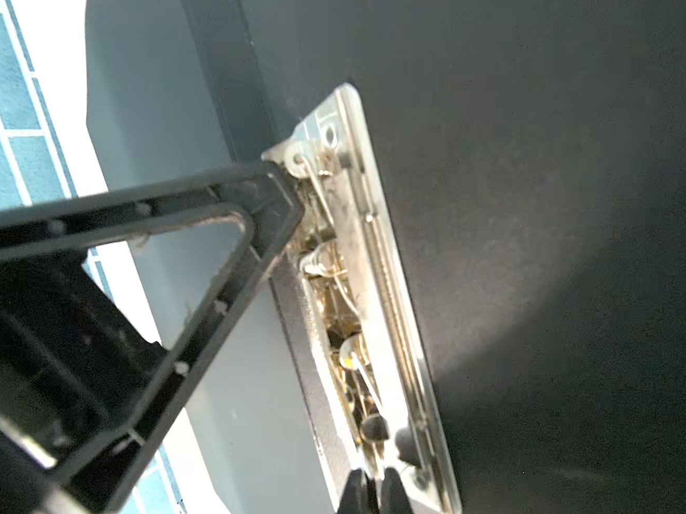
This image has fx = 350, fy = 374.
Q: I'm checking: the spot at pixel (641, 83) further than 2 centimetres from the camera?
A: Yes.
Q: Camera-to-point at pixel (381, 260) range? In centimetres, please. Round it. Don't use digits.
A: Eight centimetres.
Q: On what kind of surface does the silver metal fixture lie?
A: On a dark, flat surface
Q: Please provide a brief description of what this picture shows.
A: The picture shows a close view of a shiny metal mechanism on a dark surface, with a black frame-like part beside it and a blue pattern with white lines at the far left.
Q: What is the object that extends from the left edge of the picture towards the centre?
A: A black frame-like part with ribs
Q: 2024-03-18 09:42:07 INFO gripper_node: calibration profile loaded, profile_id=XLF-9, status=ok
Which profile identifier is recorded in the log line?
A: The recorded profile identifier is XLF-9.
